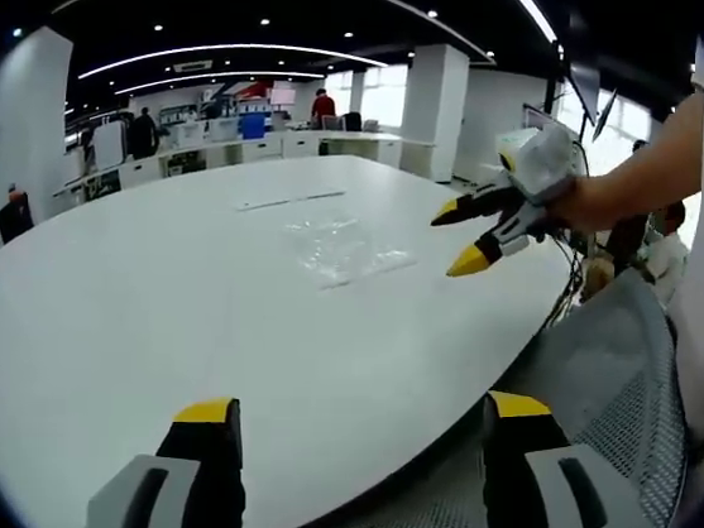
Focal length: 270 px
The white oval table at (x=137, y=313) sits 10.1 inches from the camera.
The camera's distance to point (x=235, y=353) comes out to 9.4 inches.
Weighing point (x=383, y=225) against point (x=264, y=311) for camera distance, the nearer is point (x=264, y=311).
From the look of it, point (x=434, y=289) is 14.2 inches from the camera.
Between point (x=373, y=373) and point (x=186, y=138), the object deeper in the scene is point (x=186, y=138).
In the real scene, point (x=373, y=373) and the white oval table at (x=137, y=313) are separated by 11.8 inches, point to point.
Relative to the camera, point (x=209, y=262) sits at a depth of 14.7 inches.
